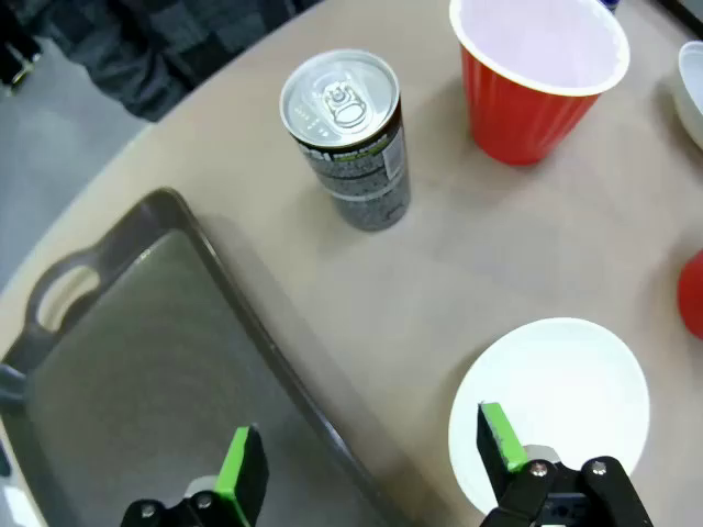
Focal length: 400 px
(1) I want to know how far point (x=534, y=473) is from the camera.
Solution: ~8.4 centimetres.
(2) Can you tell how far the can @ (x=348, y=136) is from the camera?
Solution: ~16.9 centimetres.
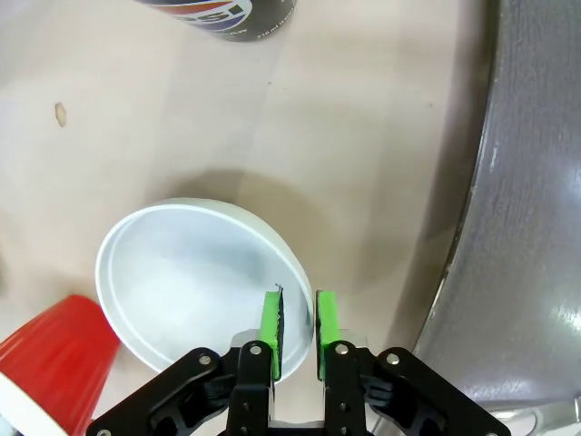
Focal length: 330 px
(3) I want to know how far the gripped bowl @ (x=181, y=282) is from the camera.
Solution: ~17.9 centimetres.
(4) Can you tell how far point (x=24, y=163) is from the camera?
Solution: ~18.0 centimetres.
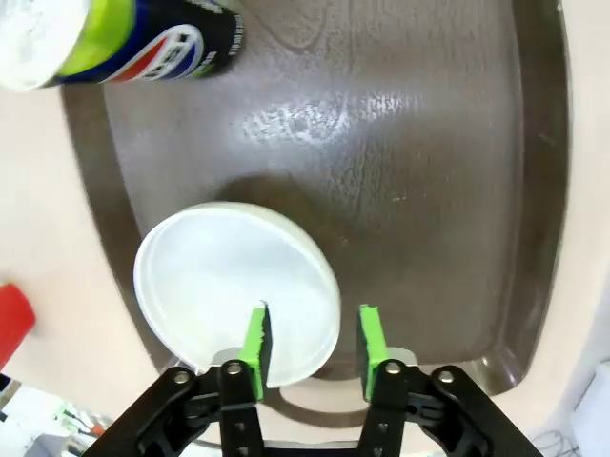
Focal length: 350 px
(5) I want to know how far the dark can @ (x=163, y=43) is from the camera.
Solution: ~9.6 centimetres.
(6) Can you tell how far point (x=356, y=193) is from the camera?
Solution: ~19.1 centimetres.
